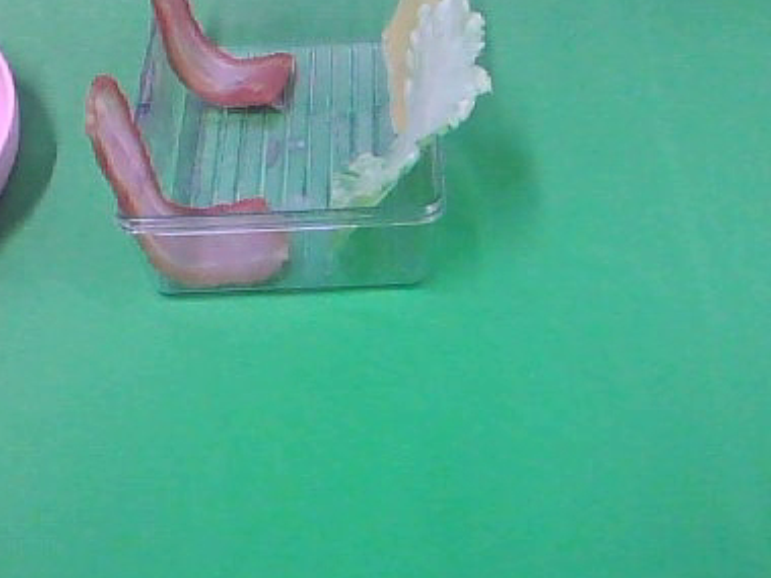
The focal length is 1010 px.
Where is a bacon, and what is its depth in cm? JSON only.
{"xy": [228, 82], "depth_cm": 50.5}
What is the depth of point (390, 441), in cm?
39.0
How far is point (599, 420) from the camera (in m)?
0.387
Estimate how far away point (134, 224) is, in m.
0.400
